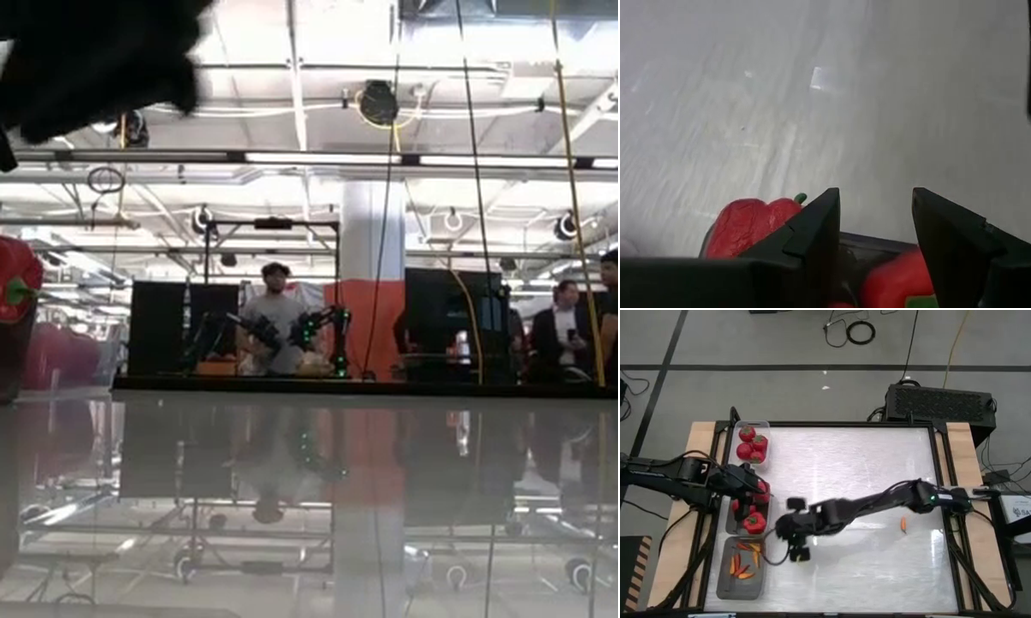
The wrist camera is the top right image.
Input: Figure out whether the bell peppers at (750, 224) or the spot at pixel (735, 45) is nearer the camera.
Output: The bell peppers at (750, 224).
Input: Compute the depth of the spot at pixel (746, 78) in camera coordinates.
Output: 30.8 centimeters.
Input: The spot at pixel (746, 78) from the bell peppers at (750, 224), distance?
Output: 20.3 centimeters.
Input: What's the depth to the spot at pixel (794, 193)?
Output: 27.0 centimeters.
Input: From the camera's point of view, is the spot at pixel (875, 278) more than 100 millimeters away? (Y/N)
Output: Y.
